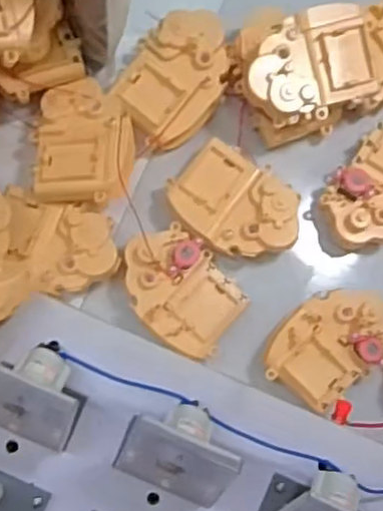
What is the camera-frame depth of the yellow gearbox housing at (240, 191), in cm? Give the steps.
Edges: (187, 163), (291, 247)
Actual size across the view: about 10.2 cm
Apparent size = sqrt((291 - 187)^2 + (247 - 163)^2) = 134 px
Focal length: about 650 px
Depth = focal length * actual size / apparent size = 650 * 10.2 / 134 = 49.5 cm
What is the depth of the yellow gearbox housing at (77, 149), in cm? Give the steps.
Edges: (86, 78), (86, 204)
Actual size across the view: about 9.1 cm
Apparent size = 204 - 78 = 126 px
Depth = focal length * actual size / apparent size = 650 * 9.1 / 126 = 46.9 cm
